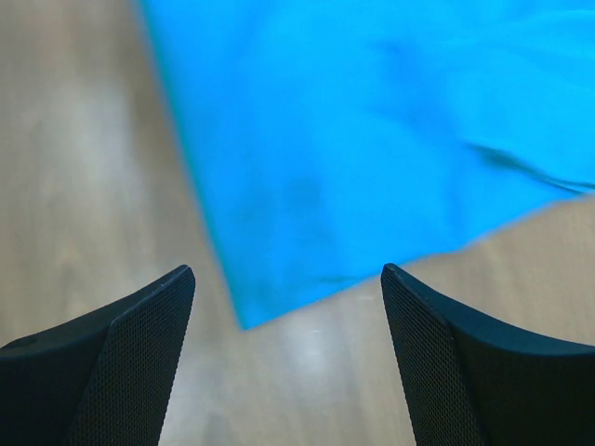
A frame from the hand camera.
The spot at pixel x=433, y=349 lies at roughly 9.3 cm from the camera.
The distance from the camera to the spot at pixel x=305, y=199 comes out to 24.5 cm.
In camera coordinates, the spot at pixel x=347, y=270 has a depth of 24.7 cm.
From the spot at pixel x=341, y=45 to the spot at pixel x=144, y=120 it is 13.9 cm.
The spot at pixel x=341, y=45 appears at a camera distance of 24.3 cm.
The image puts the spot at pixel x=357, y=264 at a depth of 24.8 cm.
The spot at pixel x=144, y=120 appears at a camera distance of 23.5 cm.
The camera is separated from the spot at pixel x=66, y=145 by 23.0 cm.
